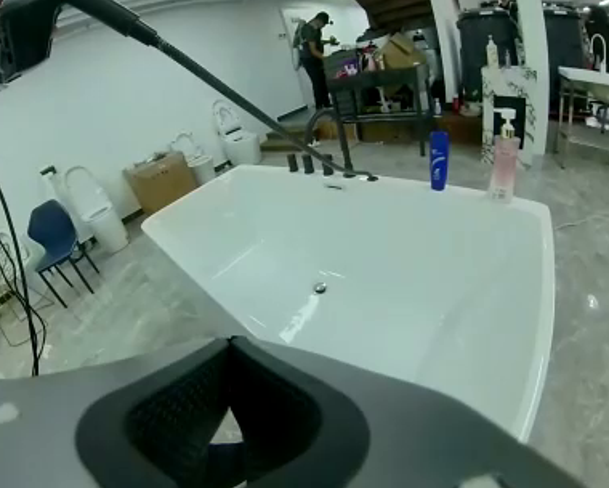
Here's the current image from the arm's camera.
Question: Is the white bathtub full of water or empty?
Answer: The bathtub is empty.

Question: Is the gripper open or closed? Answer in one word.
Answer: Open

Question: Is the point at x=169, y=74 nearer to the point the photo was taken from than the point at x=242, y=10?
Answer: yes

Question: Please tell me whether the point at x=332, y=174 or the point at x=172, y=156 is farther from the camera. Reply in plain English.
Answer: Between the point at x=332, y=174 and the point at x=172, y=156, the greater distance from the camera belongs to the point at x=172, y=156.

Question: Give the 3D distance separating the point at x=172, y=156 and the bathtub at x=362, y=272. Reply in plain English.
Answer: The straight-line distance between the point at x=172, y=156 and the bathtub at x=362, y=272 is 2.27 metres.

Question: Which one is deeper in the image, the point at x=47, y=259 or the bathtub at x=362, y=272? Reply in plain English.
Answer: Comparing the bathtub at x=362, y=272 with the point at x=47, y=259, the object at greater depth is the point at x=47, y=259.

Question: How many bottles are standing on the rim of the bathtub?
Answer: There are two bottles on the rim.

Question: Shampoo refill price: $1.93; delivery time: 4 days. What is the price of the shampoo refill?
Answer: $1.93

